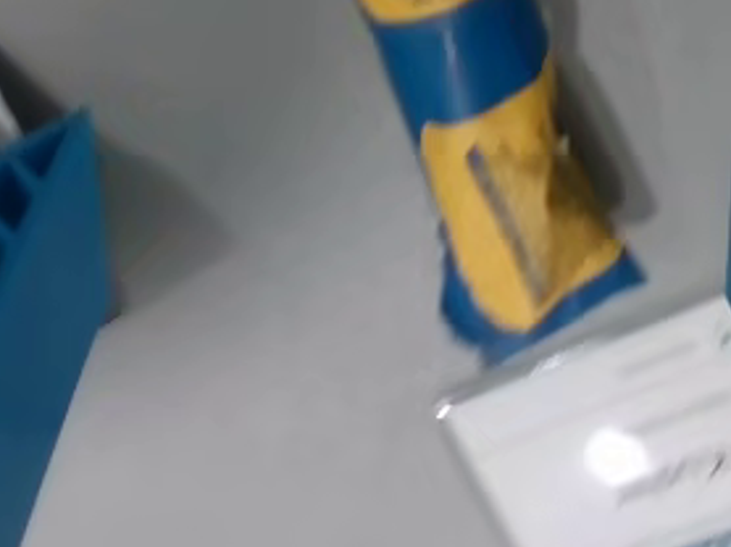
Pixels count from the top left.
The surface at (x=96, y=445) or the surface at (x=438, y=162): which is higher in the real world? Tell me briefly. The one that's higher is the surface at (x=438, y=162).
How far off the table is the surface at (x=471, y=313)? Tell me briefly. The surface at (x=471, y=313) is 2.6 cm above the table.
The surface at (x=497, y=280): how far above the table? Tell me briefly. Measured up from the table, the surface at (x=497, y=280) is at 3.0 cm.
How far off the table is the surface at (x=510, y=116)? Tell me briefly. The surface at (x=510, y=116) is 3.1 cm above the table.
